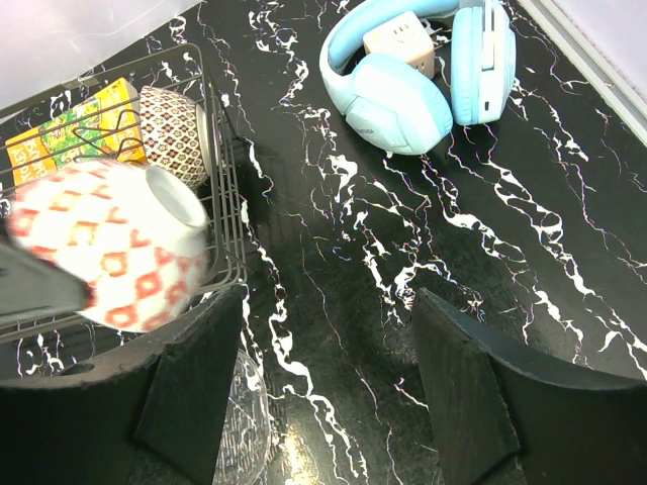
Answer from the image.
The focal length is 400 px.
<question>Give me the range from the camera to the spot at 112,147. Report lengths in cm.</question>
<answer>About 50.7 cm.</answer>
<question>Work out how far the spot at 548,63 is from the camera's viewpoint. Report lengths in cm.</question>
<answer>About 41.4 cm.</answer>
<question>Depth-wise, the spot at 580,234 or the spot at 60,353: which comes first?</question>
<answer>The spot at 580,234.</answer>
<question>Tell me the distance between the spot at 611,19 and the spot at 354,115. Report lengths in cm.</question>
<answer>About 27.7 cm.</answer>
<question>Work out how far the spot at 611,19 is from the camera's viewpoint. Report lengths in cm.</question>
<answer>About 39.2 cm.</answer>
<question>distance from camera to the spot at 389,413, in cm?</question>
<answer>About 36.3 cm.</answer>
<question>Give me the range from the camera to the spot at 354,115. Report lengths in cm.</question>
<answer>About 38.1 cm.</answer>
